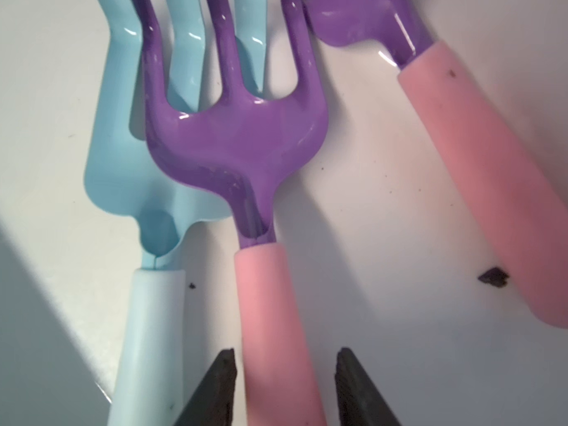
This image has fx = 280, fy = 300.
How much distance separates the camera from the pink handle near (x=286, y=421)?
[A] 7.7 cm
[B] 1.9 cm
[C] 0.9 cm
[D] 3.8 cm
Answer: A
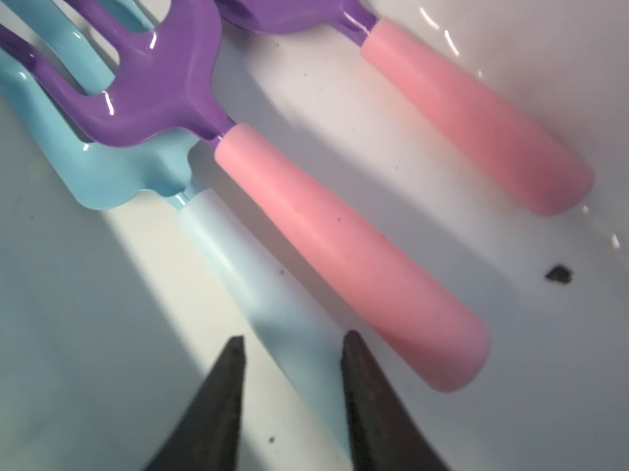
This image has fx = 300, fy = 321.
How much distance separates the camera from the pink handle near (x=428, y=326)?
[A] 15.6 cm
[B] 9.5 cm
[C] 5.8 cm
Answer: B
